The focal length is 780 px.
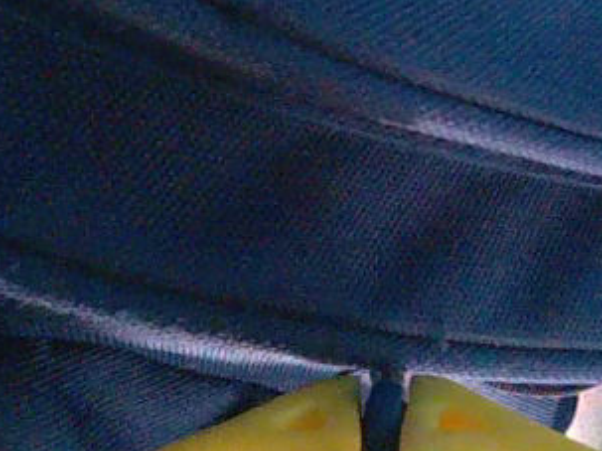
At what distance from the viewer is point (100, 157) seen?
8.5 centimetres

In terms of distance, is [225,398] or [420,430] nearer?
[420,430]

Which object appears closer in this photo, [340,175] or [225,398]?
[340,175]

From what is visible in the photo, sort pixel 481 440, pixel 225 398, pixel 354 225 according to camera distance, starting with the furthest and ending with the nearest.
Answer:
pixel 225 398, pixel 354 225, pixel 481 440

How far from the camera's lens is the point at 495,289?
0.340 ft

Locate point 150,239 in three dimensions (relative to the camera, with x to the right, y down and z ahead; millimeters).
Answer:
(-16, 1, 88)

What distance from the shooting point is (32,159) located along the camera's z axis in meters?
0.083

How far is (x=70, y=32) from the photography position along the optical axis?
80 mm

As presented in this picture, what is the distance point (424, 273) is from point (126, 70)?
4.5 cm

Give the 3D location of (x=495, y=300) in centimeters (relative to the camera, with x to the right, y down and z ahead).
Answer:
(2.6, 1.0, 10.3)

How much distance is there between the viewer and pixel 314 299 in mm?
95

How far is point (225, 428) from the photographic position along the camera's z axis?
8.0 centimetres

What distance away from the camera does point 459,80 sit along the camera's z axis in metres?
0.091

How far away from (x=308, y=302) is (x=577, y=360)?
1.61 inches

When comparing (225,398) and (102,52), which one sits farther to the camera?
(225,398)

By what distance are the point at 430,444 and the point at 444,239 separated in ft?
0.105

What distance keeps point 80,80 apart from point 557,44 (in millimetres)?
61

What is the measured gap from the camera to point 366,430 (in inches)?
3.33

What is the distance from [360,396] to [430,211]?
0.026 metres

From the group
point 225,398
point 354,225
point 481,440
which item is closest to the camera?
point 481,440

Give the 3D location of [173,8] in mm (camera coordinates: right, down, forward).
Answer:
(-13, -22, 78)

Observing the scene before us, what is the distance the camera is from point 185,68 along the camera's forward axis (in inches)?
3.29
